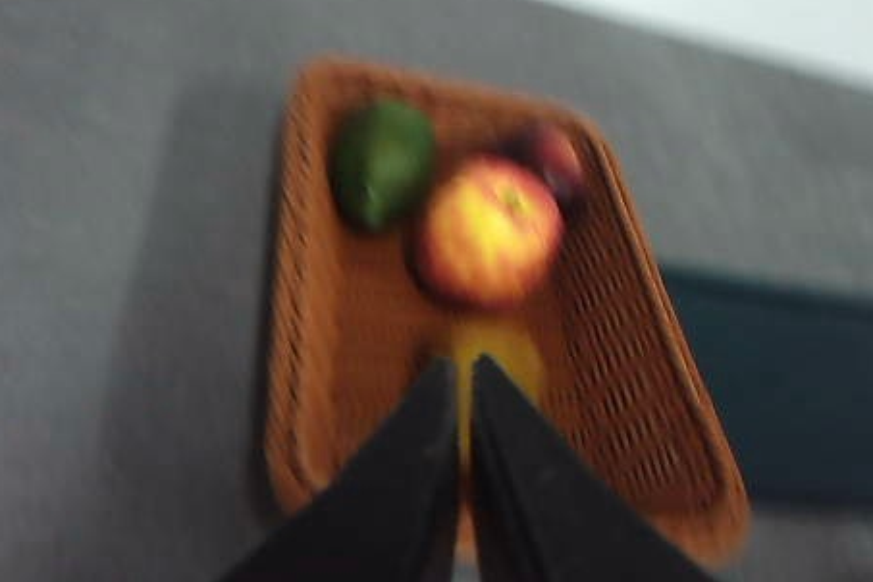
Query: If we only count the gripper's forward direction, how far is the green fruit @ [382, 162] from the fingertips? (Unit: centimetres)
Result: ~31.5 centimetres
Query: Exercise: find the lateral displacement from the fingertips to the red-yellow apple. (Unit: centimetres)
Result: right: 1.0 centimetres
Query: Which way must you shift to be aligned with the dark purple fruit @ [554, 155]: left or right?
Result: right
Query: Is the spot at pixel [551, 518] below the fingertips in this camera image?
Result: yes
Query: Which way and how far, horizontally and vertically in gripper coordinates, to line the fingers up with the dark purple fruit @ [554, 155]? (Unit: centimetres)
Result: right: 4.7 centimetres, then down: 8.7 centimetres
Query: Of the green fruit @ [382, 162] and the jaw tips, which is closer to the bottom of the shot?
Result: the jaw tips
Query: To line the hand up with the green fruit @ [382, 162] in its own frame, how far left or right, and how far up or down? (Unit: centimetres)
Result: left: 4.4 centimetres, then down: 8.0 centimetres
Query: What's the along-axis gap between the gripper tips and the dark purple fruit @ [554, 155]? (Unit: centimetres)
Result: ~34.5 centimetres
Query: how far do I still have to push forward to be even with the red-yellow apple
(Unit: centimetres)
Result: ~27.4 centimetres
